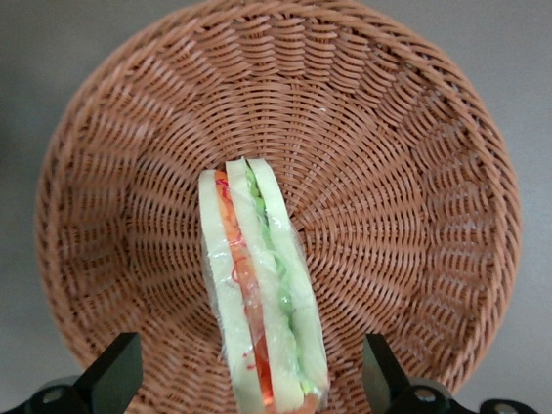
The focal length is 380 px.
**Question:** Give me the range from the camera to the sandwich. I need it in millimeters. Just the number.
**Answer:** 189

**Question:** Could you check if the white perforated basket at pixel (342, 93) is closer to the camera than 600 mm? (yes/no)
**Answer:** no white perforated basket visible

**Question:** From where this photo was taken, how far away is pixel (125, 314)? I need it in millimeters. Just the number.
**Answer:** 266

